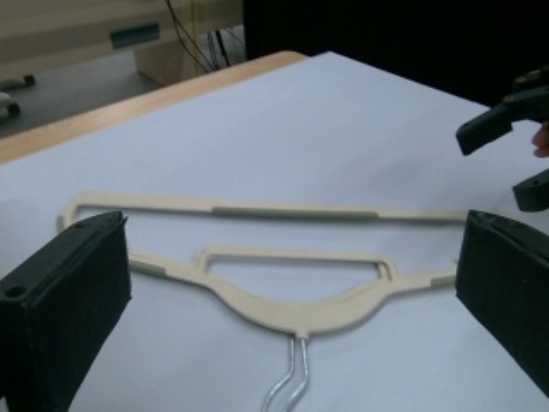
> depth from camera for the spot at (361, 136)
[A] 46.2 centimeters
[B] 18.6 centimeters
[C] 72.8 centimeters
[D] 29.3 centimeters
A
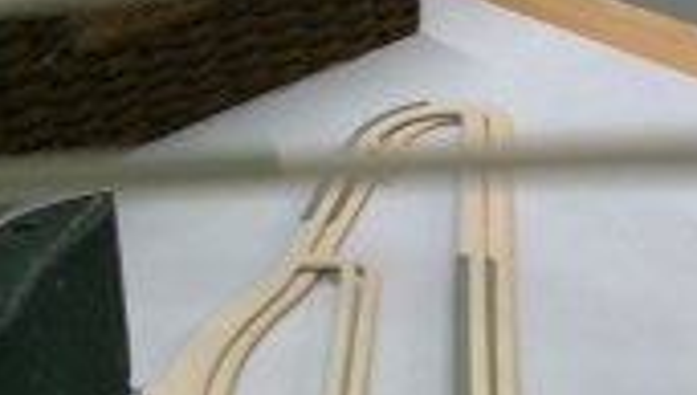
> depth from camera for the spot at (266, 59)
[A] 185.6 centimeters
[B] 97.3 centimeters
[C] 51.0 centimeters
C
